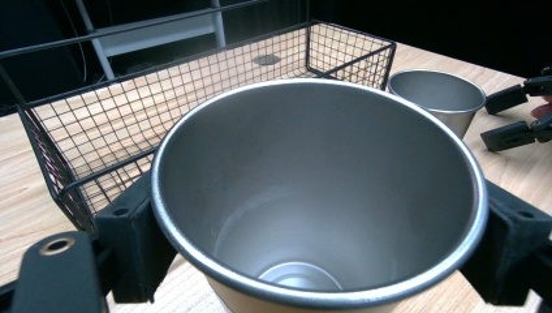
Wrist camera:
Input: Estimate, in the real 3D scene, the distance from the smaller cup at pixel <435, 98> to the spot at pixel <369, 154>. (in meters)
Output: 0.225 meters
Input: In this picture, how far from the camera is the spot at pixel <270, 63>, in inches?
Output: 19.4 inches
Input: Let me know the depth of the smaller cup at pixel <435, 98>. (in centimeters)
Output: 28.0 centimeters
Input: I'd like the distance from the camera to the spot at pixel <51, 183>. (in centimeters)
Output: 17.2 centimeters
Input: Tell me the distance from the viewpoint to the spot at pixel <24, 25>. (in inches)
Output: 46.8 inches
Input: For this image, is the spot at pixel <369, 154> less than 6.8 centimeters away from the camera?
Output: no
